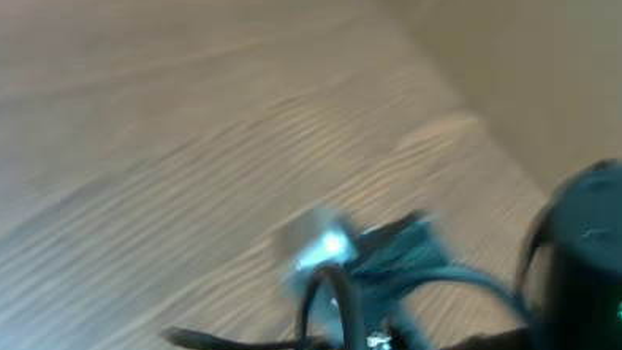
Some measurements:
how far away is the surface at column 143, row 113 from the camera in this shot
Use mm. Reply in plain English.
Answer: The surface at column 143, row 113 appears at a camera distance of 526 mm.
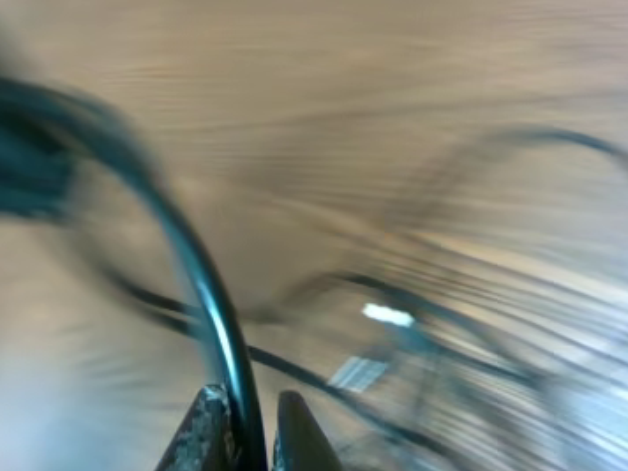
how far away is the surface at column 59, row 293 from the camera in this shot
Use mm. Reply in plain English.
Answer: The surface at column 59, row 293 appears at a camera distance of 562 mm.
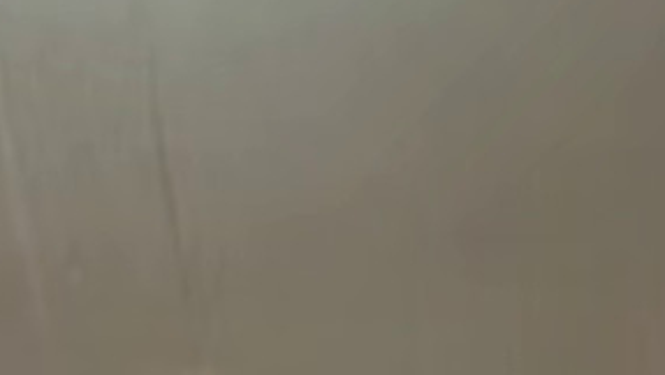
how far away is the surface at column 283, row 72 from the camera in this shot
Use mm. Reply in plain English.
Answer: The surface at column 283, row 72 appears at a camera distance of 626 mm.
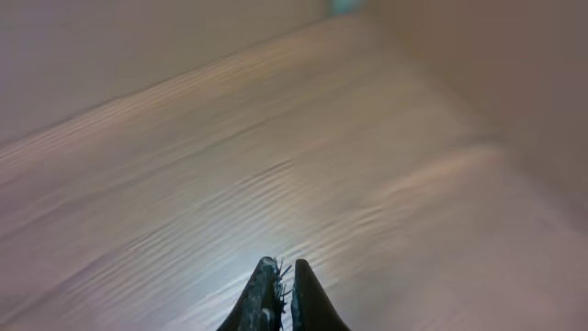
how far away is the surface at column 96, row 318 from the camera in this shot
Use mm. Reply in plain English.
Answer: The surface at column 96, row 318 appears at a camera distance of 364 mm.
